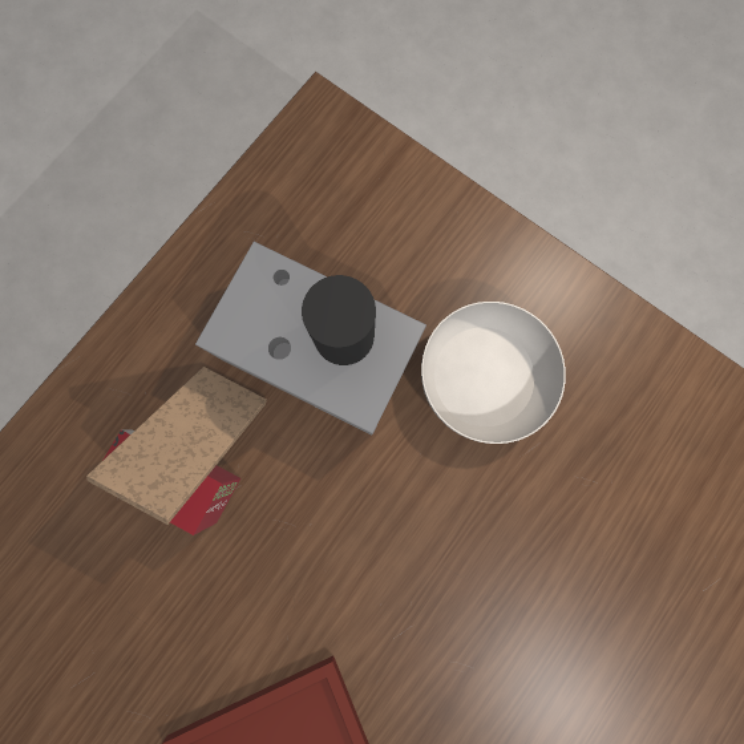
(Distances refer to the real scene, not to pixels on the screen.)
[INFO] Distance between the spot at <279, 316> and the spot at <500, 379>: 18.4 cm
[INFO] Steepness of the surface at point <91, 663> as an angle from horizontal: 0 deg
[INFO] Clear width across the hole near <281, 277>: 1.2 cm
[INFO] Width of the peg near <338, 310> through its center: 4.3 cm
